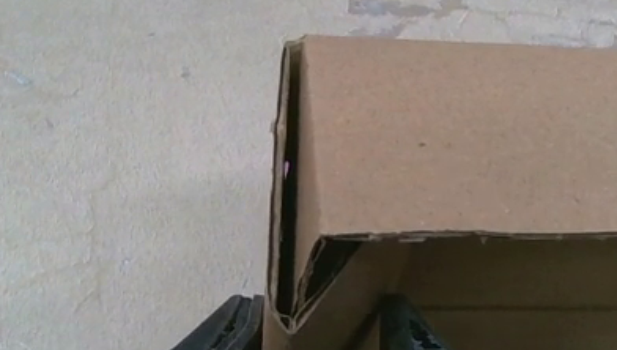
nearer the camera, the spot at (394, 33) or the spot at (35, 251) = spot at (35, 251)
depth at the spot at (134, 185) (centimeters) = 20.3
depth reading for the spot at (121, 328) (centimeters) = 17.6
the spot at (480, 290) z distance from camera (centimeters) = 18.1
